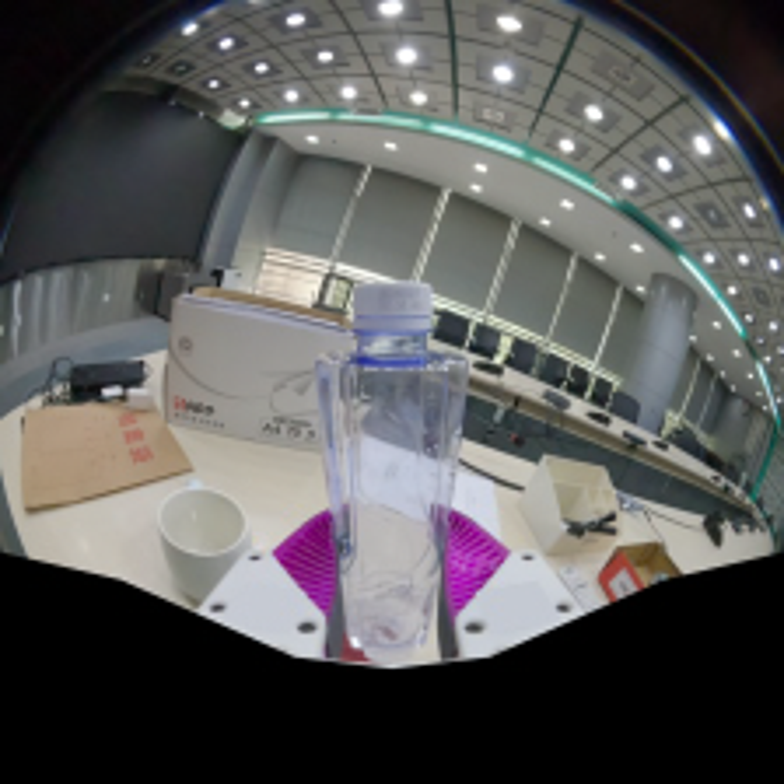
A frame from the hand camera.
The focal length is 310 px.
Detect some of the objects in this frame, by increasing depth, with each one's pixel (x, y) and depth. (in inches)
white cup: [201, 530], 9.5 in
white cardboard box: [236, 369], 17.1 in
white open box: [558, 488], 20.6 in
black electronic device: [495, 369], 81.4 in
black chair: [628, 407], 111.2 in
black chair: [453, 327], 187.0 in
black chair: [554, 372], 190.8 in
black chair: [484, 341], 197.5 in
black chair: [519, 358], 198.8 in
black chair: [575, 383], 205.6 in
black chair: [603, 390], 211.4 in

